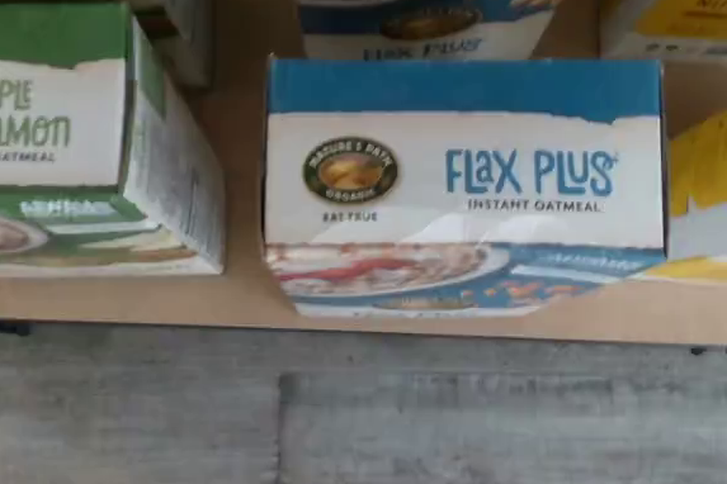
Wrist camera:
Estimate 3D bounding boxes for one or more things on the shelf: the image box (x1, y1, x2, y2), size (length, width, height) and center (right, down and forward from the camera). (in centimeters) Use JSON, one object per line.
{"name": "blue white oatmeal box", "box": [264, 60, 665, 317], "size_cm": [12.1, 7.9, 20.8], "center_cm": [2.8, -0.8, 33.8]}

